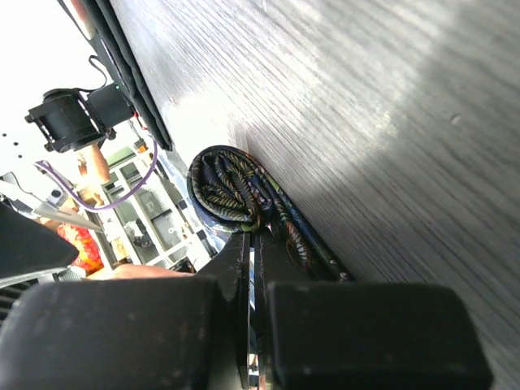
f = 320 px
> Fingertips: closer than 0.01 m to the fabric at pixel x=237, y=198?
No
